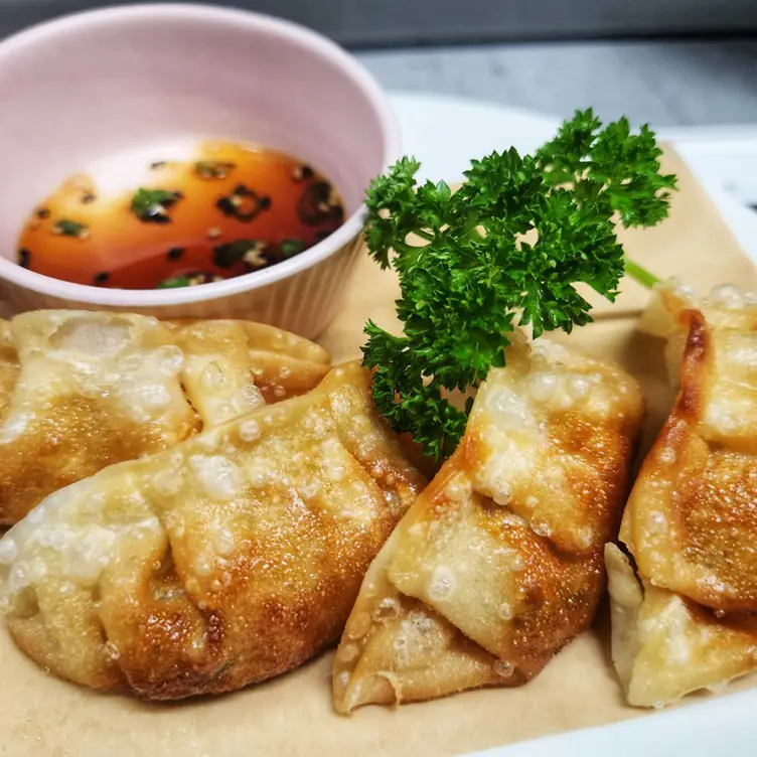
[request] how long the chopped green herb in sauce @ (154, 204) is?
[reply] 1.1 cm.
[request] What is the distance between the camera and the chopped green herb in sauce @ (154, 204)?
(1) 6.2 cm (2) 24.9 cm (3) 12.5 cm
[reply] 2
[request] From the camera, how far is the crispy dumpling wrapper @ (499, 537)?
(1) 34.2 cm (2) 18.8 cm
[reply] 2
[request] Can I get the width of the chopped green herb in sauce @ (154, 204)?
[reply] 0.7 cm.
